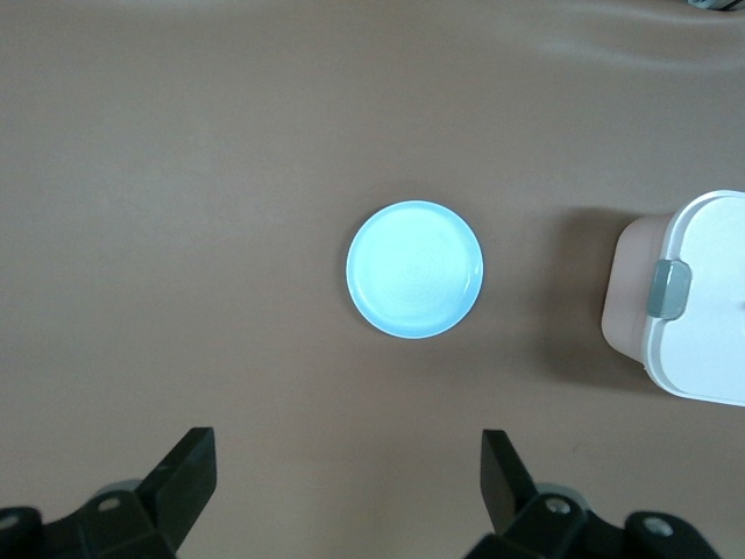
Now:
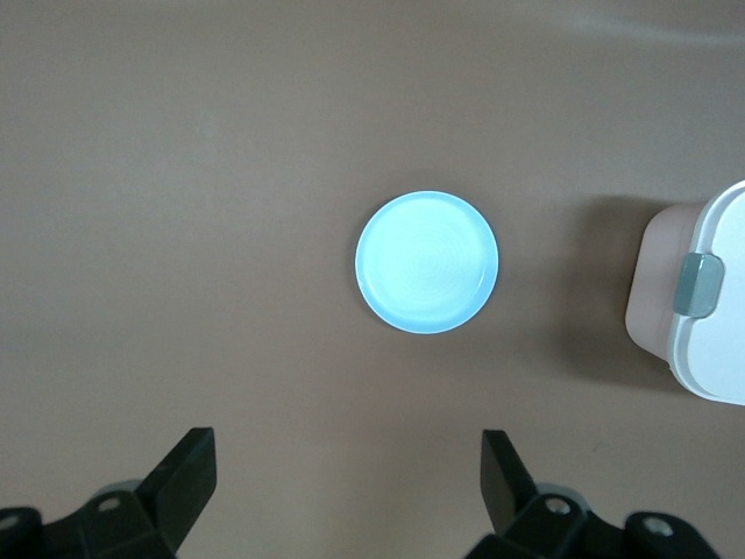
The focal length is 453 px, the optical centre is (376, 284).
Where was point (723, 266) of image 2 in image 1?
[690, 271]
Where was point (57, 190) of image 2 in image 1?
[46, 195]
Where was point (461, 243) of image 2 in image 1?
[447, 251]
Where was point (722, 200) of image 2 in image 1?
[688, 211]
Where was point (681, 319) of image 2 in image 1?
[654, 321]
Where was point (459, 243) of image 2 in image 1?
[445, 251]
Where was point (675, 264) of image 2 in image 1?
[647, 271]
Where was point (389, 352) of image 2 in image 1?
[378, 357]
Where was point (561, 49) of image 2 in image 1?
[540, 70]
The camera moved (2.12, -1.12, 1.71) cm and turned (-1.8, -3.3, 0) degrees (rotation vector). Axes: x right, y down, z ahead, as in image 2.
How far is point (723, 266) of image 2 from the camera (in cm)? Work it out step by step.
Same point in image 1: (690, 271)
Lens distortion: small
Without the rotation = (690, 271) rotated by (1.8, 3.3, 0) degrees = (731, 256)
Parallax in y = 256 − 266 = -10 px
Pixels from centre = 256 − 284 = -28 px
Depth = (focal length × move down − pixels from centre × move ahead) / parallax = (453 × (-1.12) − (-28) × 1.71) / (-10) = (-507.36 − (-47.88)) / (-10) = -459.48 / (-10) = 45.9 cm
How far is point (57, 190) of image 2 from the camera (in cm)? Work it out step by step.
Same point in image 1: (46, 195)
Lens distortion: small
Without the rotation = (46, 195) rotated by (1.8, 3.3, 0) degrees = (82, 184)
Parallax in x = 82 − 57 = 25 px
Pixels from centre = 82 − 376 = -294 px
Depth = (focal length × move right − pixels from centre × move ahead) / parallax = (453 × 2.12 − (-294) × 1.71) / 25 = (960.36 − (-502.74)) / 25 = 1463.1 / 25 = 58.5 cm
